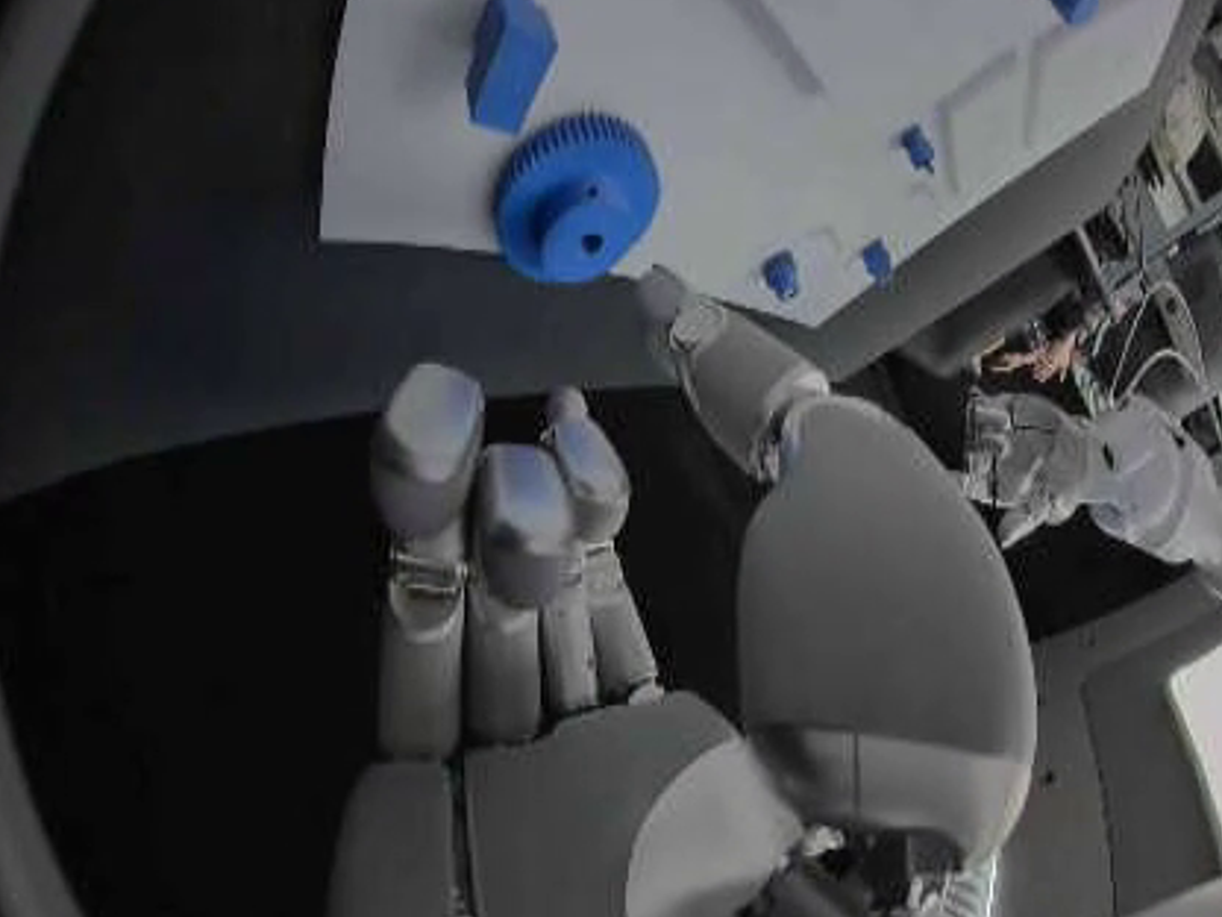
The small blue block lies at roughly 0.060 metres from the camera.
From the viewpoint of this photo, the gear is 0.118 metres away.
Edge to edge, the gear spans 0.061 metres.
